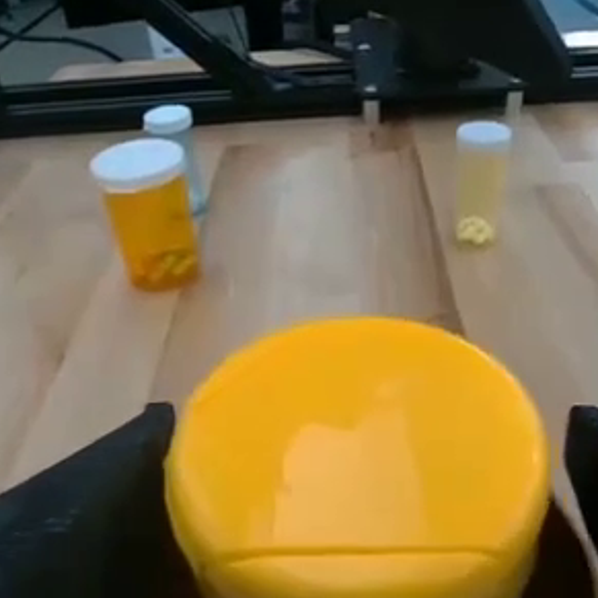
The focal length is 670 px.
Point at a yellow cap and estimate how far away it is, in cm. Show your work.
Pixel: (358, 481)
Endpoints: (165, 497), (549, 497)
Size in pixels = 549 - 165 = 384 px
True size ≈ 4.4 cm
Depth = focal length × true size / size in pixels = 670 × 4.4 / 384 = 7.7 cm
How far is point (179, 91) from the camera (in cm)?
54.3
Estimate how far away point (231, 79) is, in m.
0.510
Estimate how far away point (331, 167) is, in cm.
45.2
